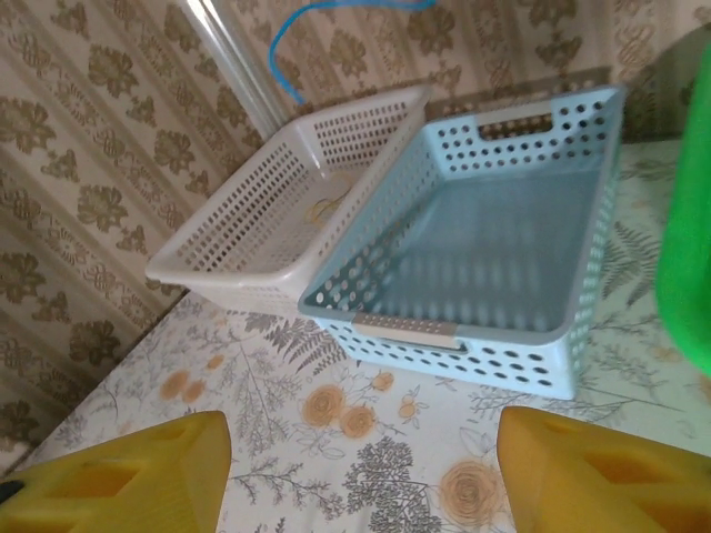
(1) Is the surface at <619, 280> nearer the camera than the surface at <303, 74>, or is it the reverse?
Solution: The surface at <619, 280>
(2) Is the surface at <599, 325> nearer the camera than the surface at <281, 72>, or is it the reverse?
Solution: The surface at <599, 325>
(3) Is the surface at <609, 161> nearer the camera than the surface at <79, 362>, or is it the reverse?
Solution: The surface at <609, 161>
